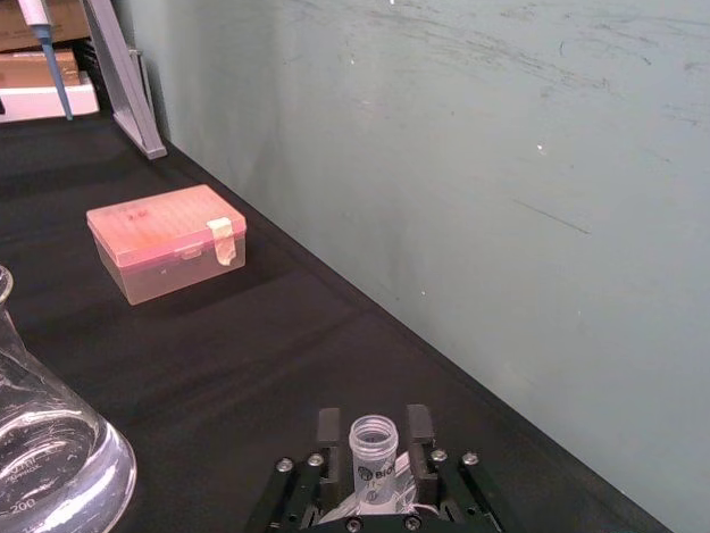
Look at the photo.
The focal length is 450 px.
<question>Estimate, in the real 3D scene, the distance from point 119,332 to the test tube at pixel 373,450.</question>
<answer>approx. 11.1in</answer>
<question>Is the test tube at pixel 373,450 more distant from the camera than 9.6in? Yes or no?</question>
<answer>no</answer>
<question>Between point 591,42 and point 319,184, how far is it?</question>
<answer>approx. 23.8in</answer>
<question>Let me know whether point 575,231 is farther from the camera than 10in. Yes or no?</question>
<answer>yes</answer>
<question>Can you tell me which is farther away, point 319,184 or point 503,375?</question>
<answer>point 319,184</answer>
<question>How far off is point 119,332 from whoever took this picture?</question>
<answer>approx. 13.9in</answer>
